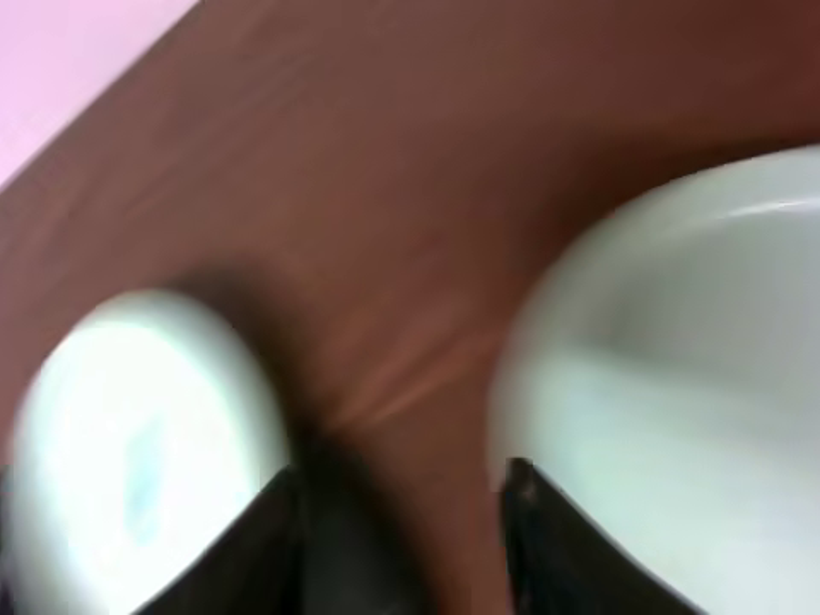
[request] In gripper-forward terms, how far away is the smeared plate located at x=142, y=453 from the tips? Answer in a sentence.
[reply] That'd be 16.7 centimetres.
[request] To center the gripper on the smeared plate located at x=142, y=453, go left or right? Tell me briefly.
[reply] Left.
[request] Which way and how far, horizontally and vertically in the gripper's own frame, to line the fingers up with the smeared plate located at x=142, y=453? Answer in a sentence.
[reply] Go 13.7 centimetres to the left and 12.7 centimetres down.
